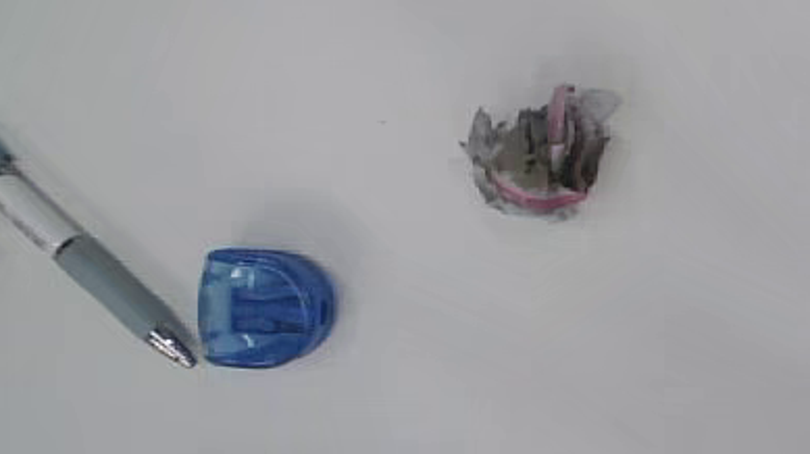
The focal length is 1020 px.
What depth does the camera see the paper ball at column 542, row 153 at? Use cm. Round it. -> approx. 28 cm
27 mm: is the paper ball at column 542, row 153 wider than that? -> yes
